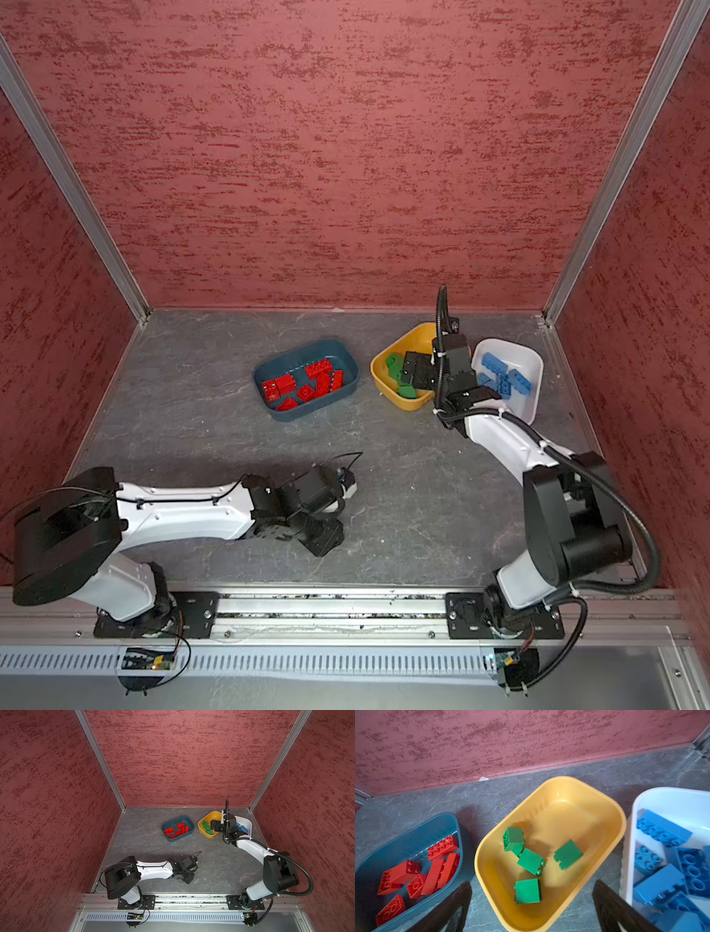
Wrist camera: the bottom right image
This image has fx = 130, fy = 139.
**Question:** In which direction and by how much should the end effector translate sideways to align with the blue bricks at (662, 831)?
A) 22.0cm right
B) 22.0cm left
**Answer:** A) 22.0cm right

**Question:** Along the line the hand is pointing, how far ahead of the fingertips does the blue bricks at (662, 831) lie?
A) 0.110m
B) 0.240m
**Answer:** A) 0.110m

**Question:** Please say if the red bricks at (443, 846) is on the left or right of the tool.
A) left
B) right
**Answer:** A) left

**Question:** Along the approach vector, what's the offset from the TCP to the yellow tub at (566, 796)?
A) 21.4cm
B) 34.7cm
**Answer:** A) 21.4cm

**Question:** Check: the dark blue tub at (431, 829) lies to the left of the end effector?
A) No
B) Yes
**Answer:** B) Yes

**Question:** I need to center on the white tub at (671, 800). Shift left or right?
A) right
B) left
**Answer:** A) right

